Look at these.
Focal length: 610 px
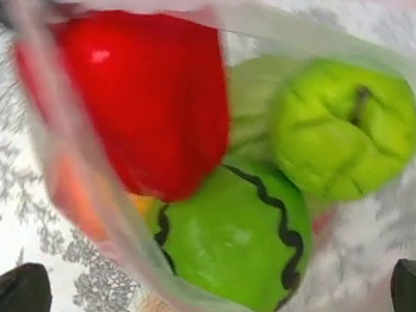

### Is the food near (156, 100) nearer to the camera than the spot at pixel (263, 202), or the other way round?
the food near (156, 100)

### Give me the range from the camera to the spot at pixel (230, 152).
roughly 0.282 m

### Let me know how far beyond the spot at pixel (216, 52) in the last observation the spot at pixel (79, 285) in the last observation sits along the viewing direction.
roughly 0.197 m

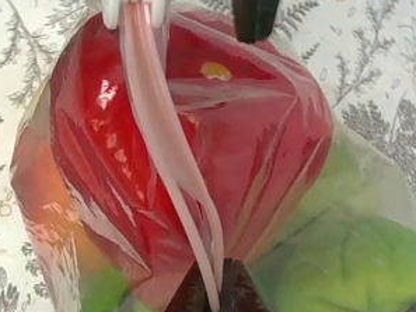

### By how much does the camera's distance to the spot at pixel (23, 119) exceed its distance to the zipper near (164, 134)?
roughly 0.269 m

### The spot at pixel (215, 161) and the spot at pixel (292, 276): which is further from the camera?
the spot at pixel (292, 276)

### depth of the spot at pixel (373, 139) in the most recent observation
roughly 0.448 m

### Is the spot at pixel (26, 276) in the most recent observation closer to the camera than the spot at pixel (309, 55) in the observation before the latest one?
nope

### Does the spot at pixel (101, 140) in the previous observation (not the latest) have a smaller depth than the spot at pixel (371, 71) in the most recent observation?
yep

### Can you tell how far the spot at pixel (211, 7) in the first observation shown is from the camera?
roughly 0.195 m

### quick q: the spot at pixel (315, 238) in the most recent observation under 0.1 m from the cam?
nope

